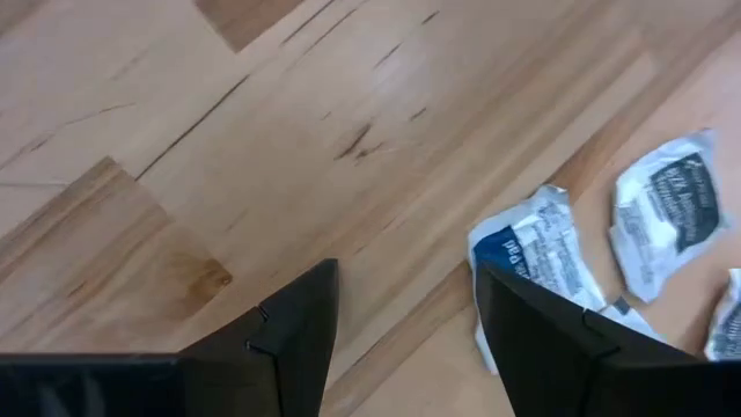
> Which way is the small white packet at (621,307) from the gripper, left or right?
Right.
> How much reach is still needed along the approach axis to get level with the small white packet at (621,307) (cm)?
About 1.5cm.
